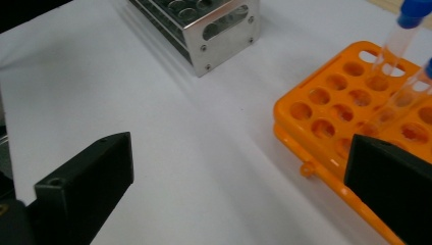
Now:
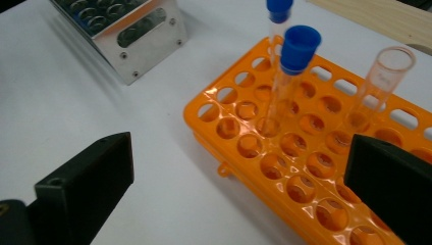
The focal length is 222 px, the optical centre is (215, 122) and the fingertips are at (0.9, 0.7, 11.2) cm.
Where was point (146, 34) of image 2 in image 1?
[226, 29]
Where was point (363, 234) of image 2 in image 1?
out of view
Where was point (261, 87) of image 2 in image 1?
[354, 92]
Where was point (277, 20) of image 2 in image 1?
[406, 25]
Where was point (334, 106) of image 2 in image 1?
out of view
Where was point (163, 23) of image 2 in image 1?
[243, 20]
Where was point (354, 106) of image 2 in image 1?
out of view
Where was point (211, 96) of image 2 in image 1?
[303, 95]
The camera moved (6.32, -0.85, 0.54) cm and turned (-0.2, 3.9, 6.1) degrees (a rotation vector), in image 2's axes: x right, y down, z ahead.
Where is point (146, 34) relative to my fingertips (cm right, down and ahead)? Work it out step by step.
Match in image 1: (226, 29)
Lens distortion: small
With the camera's turn undone = (226, 29) rotated by (0.2, -3.9, -6.1) degrees = (201, 28)
Disparity in x = 201 - 146 = 55 px
Pixels from centre = 201 - 215 = -14 px
Depth = (focal length * move right - pixels from centre * move ahead) / disparity = (222 * 6.32 - (-14) * 0.54) / 55 = (1403.04 - (-7.56)) / 55 = 1410.6 / 55 = 25.6 cm
Right of the camera: about -8.1 cm
Down from the camera: about -10.2 cm
From the fingertips = (right, down, depth) - fingertips = (-8.1, -10.2, 25.6) - (0.9, 0.7, 11.2) = (-9.0, -10.9, 14.4) cm
Is that point where the fingertips would close? no
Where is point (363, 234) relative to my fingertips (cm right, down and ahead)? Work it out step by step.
Match in image 1: out of view, so can't triangulate
Depth by eye: about 12.9 cm
Right of the camera = (x - centre x) * depth / focal length = (363 - 215) * 12.9 / 222 = 8.6 cm
Down from the camera = (y - centre y) * depth / focal length = (234 - 122) * 12.9 / 222 = 6.5 cm
From the fingertips = (right, down, depth) - fingertips = (8.6, 6.5, 12.9) - (0.9, 0.7, 11.2) = (7.7, 5.8, 1.7) cm
Is that point where the fingertips would close? no
